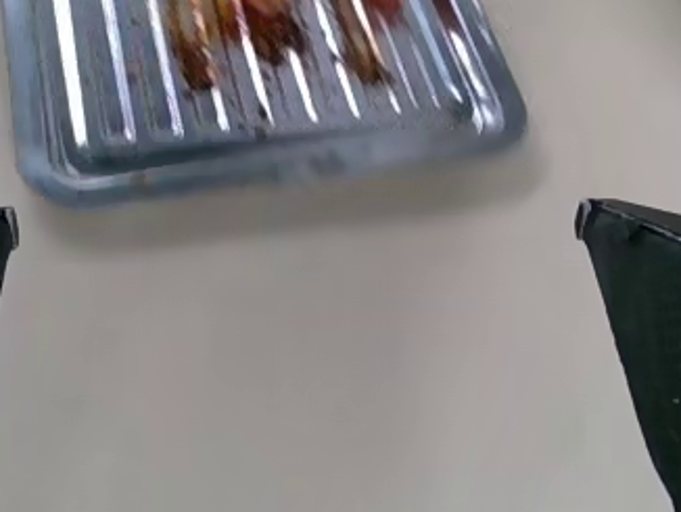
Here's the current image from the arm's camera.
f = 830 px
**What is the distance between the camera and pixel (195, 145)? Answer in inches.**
about 8.4 in

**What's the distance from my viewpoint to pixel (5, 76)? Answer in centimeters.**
about 20.8 cm

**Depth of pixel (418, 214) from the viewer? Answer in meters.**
about 0.224 m

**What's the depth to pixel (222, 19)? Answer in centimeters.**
about 23.4 cm

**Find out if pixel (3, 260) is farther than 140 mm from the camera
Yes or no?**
no

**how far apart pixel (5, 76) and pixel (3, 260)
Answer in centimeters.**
about 13.1 cm

